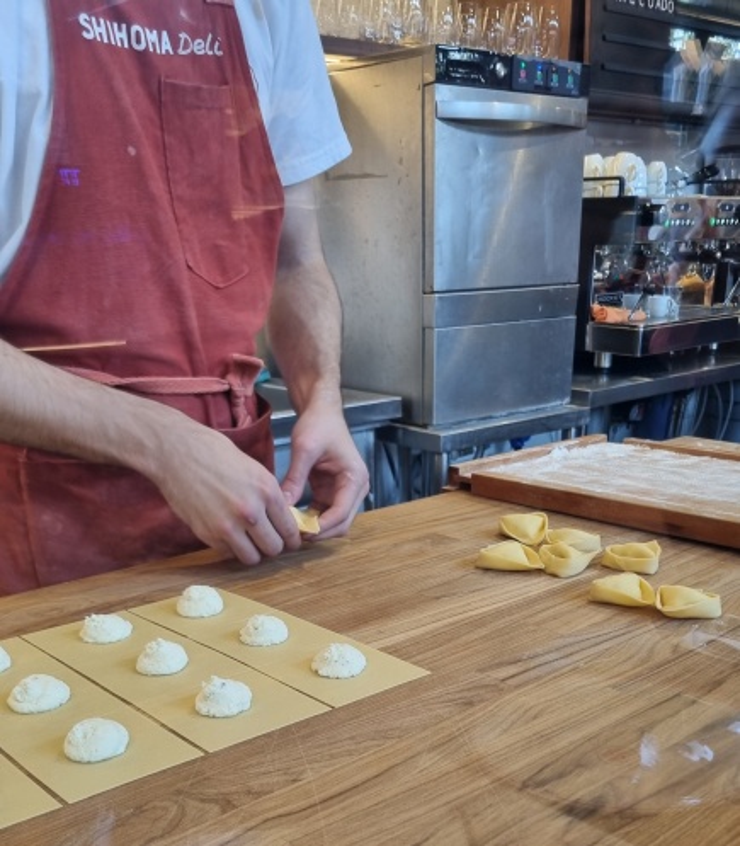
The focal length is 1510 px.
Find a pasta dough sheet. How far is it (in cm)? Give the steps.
Pixel: (181, 683)
Opposite edges: (28, 635), (324, 710)
Apparent size = sqrt((324 - 28)**2 + (710 - 635)**2) = 305 px
Real size ~ 24.5 cm
Depth = focal length * real size / apparent size = 1510 * 24.5 / 305 = 121.3 cm
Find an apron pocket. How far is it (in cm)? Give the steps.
Pixel: (206, 179)
Opposite edges: (191, 85), (222, 286)
Apparent size = sqrt((222 - 191)**2 + (286 - 85)**2) = 203 px
Real size ~ 21.5 cm
Depth = focal length * real size / apparent size = 1510 * 21.5 / 203 = 159.9 cm
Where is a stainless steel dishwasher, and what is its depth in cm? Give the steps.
Pixel: (456, 230)
Opposite edges: (456, 50), (460, 417)
Apparent size = sqrt((460 - 456)**2 + (417 - 50)**2) = 367 px
Real size ~ 58.3 cm
Depth = focal length * real size / apparent size = 1510 * 58.3 / 367 = 239.9 cm
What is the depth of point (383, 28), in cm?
245.8
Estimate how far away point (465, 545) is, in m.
1.515
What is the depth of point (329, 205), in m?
2.478
